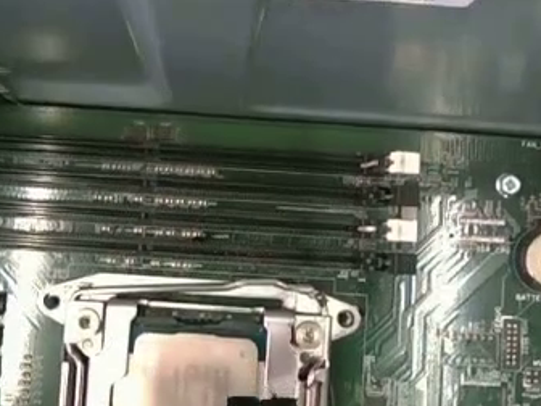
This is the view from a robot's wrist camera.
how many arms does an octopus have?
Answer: An octopus has eight arms.
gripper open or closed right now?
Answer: Can't tell from this view
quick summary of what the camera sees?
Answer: A close view of a green computer motherboard with a processor in a metal socket frame, a row of memory slots above it, and a grey panel along the top.
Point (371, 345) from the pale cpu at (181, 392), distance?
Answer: approx 62 millimeters
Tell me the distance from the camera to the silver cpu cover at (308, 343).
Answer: It's about 201 millimeters away.
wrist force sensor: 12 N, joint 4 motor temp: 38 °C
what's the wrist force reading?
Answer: The wrist force sensor reads 12 N.
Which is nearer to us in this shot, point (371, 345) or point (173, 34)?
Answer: The closer one is point (173, 34).
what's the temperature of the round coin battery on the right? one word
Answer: Unknown
